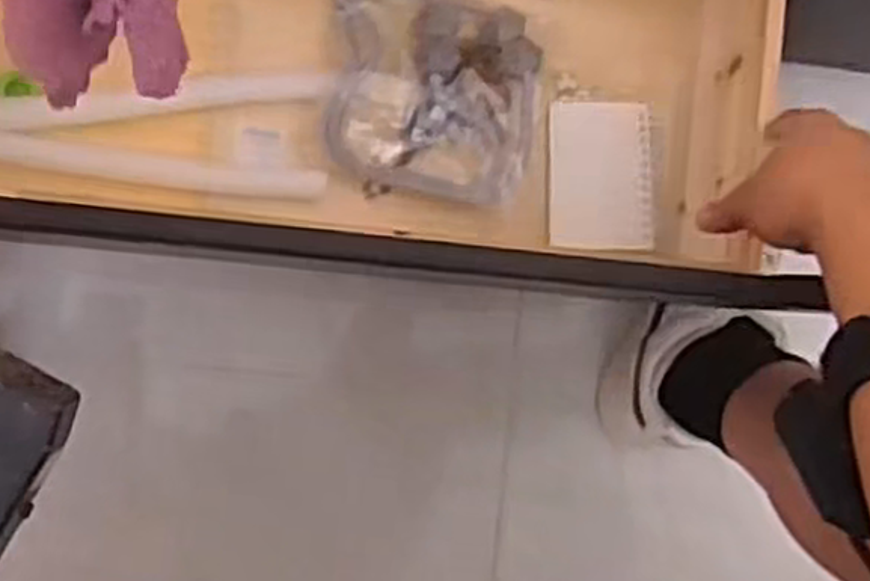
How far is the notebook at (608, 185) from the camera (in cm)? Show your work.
Endpoints: (600, 100), (600, 252)
True size ≈ 10.6 cm
Size in the image = 252 − 100 = 152 px
Focal length ≈ 1080 px
Distance from the camera = focal length × true size ÷ size in the image = 1080 × 10.6 ÷ 152 = 75.3 cm
